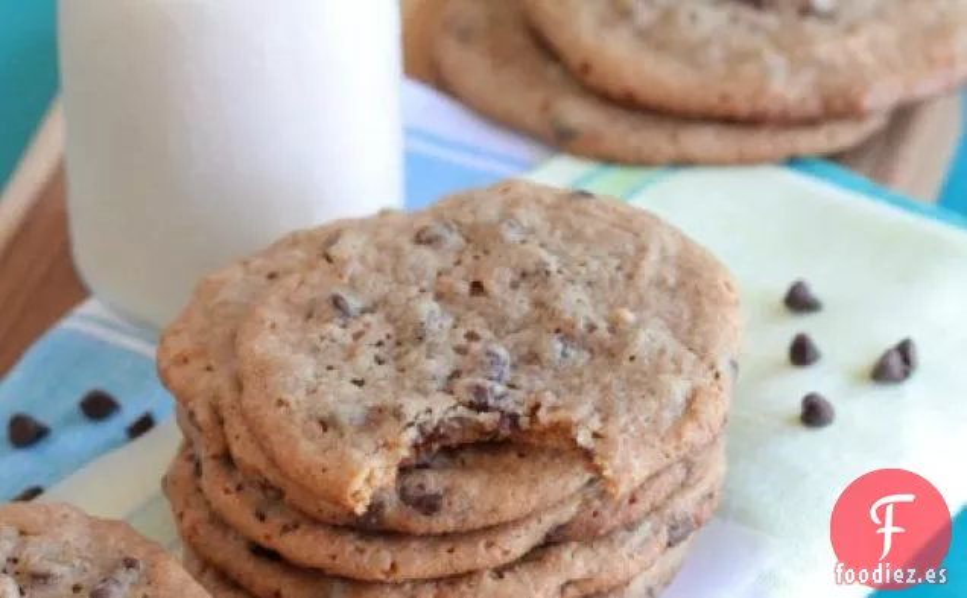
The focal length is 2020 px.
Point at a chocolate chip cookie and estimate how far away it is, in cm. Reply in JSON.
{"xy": [424, 550], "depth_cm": 32.5}
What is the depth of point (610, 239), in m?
0.374
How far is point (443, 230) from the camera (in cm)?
37.6
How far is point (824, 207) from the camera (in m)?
0.448
